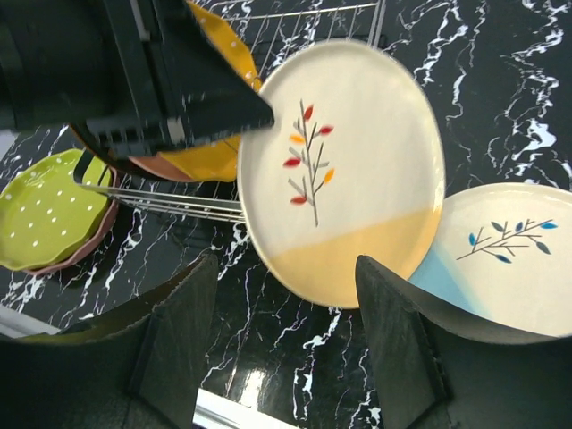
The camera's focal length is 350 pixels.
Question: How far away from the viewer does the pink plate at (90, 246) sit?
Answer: 46.7 cm.

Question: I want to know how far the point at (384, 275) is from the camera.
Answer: 11.6 cm.

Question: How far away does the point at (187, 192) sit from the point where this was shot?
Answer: 47.6 cm.

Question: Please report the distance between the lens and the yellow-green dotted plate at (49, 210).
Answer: 50.4 cm.

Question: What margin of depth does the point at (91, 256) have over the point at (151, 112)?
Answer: 32.9 cm.

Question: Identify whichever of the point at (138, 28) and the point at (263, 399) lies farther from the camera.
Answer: The point at (263, 399).

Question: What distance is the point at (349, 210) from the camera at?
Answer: 25.4 cm.

